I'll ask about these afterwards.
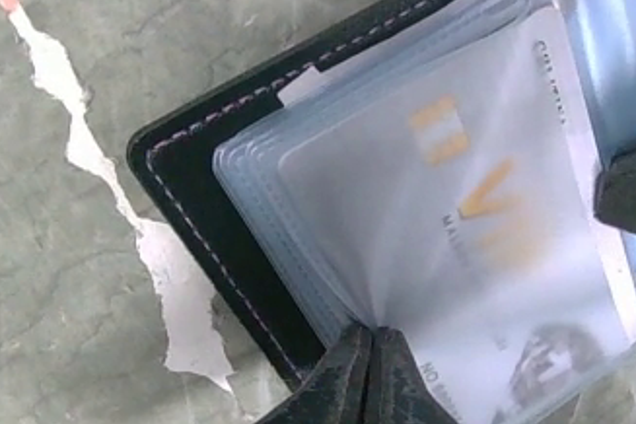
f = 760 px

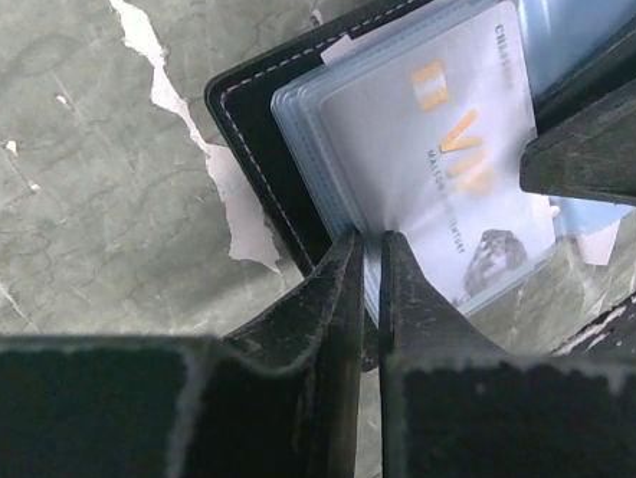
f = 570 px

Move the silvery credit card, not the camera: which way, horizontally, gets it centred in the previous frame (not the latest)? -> left
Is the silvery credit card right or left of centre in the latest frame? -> right
